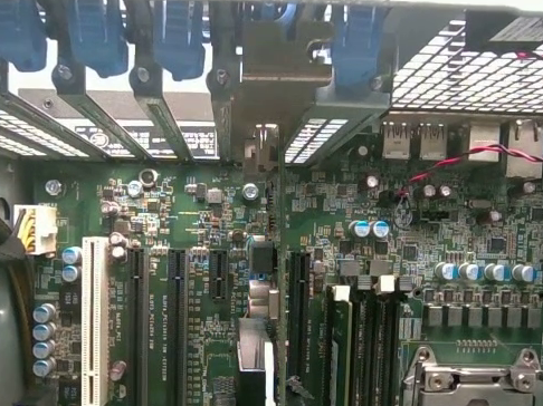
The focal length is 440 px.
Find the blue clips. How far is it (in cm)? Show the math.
Pixel: (93, 29)
Opposite edges: (72, 41), (123, 32)
Span in pixels = √((123 - 72)² + (41 - 32)²) = 52 px
True span ≈ 1.2 cm
Depth = focal length × true span / span in pixels = 440 × 1.2 / 52 = 10.2 cm
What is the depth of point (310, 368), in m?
0.228
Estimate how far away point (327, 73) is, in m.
0.110
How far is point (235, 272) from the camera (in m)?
0.226
